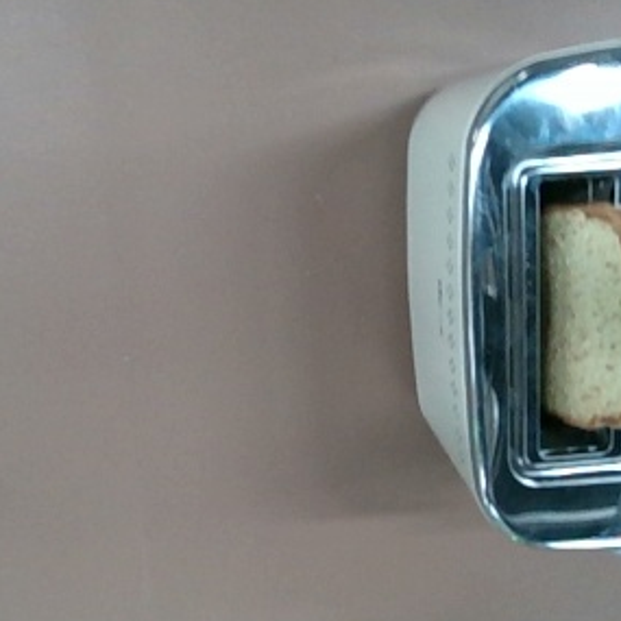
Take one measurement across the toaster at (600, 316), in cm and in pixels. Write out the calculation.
True size ≈ 24.8 cm
Edges: (600, 46), (600, 548)
Apparent size = 548 - 46 = 502 px
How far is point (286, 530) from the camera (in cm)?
63.1
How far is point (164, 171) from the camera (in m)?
0.570
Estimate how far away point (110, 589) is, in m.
0.646
